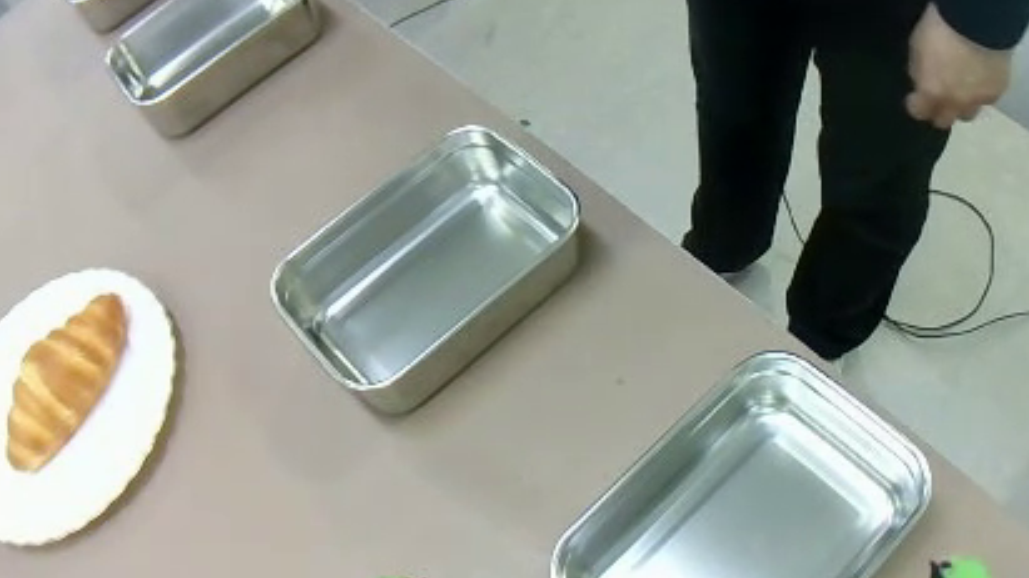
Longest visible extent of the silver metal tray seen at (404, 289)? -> 19.3 cm
